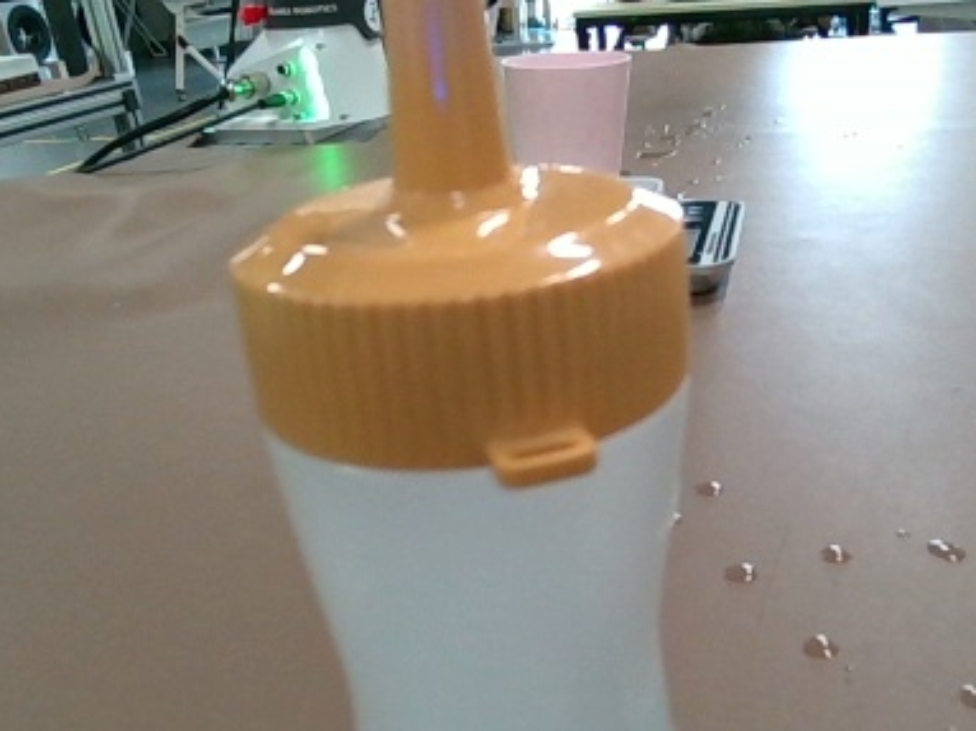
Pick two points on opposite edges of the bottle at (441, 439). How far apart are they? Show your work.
Physical size ≈ 4.7 cm
Endpoints: (269, 452), (684, 421)
Size in pixels = sqrt((684 - 269)^2 + (452 - 421)^2) = 416 px
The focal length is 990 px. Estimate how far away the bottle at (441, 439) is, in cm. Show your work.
Distance = focal length * physical size / size in pixels = 990 * 4.7 / 416 = 11.2 cm
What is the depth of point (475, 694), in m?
0.114
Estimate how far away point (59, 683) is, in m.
0.289
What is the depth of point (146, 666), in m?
0.294
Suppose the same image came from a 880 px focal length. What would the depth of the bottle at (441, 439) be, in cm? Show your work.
Distance = focal length * physical size / size in pixels = 880 * 4.7 / 416 = 9.9 cm
